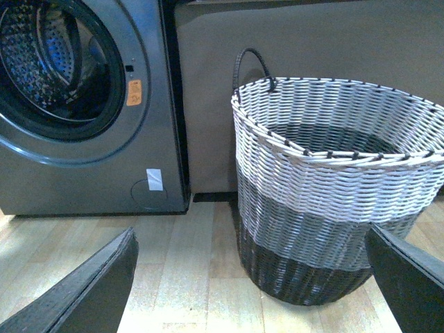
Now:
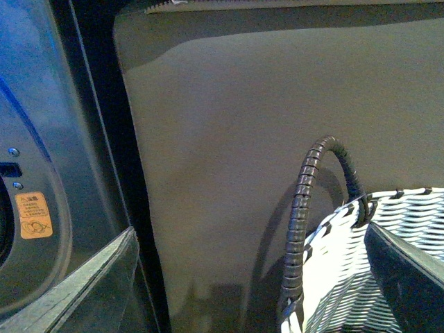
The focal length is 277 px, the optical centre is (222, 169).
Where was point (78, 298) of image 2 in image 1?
on the gripper
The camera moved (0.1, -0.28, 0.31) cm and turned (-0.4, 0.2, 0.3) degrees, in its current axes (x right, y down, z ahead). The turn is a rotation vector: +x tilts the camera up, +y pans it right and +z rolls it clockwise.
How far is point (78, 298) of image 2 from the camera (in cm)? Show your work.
In image 1: it moves with the camera, so can't triangulate
Estimated depth ≈ 6.9 cm
